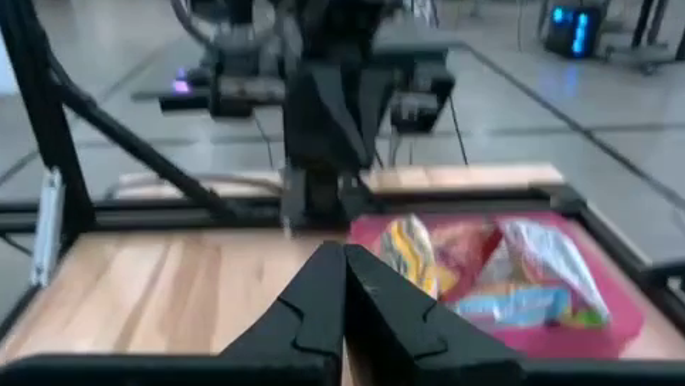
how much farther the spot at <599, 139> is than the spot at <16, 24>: 2609 mm
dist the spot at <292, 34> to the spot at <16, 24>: 390 mm
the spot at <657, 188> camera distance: 2592 mm
